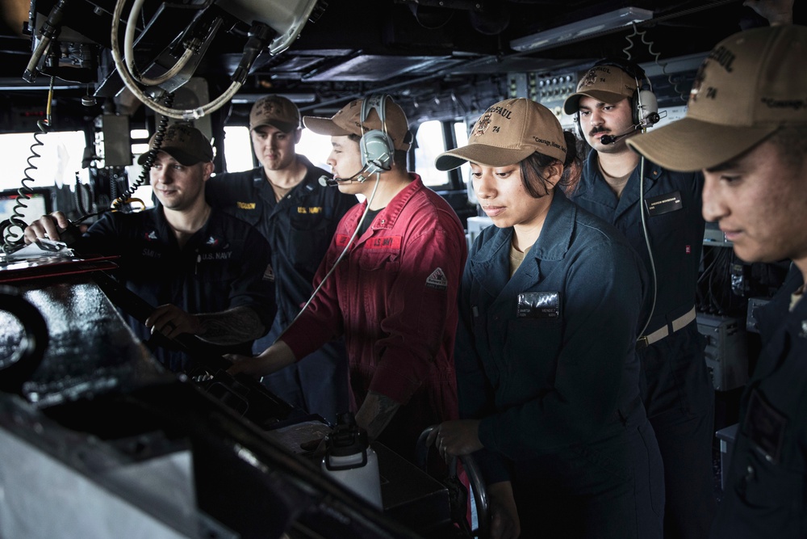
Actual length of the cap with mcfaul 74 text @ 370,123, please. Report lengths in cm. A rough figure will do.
27 cm
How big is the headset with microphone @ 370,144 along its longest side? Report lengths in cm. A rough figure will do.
22 cm
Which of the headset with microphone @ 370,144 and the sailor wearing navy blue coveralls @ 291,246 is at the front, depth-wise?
the headset with microphone
